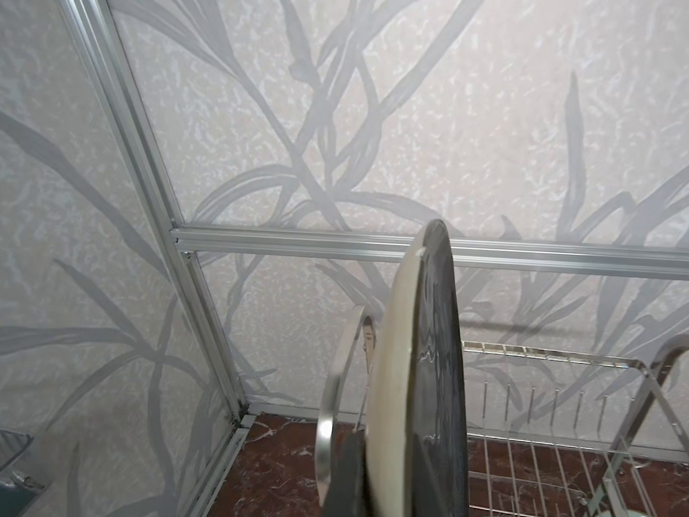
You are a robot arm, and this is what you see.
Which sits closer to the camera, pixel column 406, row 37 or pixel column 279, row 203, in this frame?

pixel column 406, row 37

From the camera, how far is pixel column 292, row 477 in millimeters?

approximately 605 millimetres

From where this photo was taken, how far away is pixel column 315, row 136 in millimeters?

approximately 458 millimetres

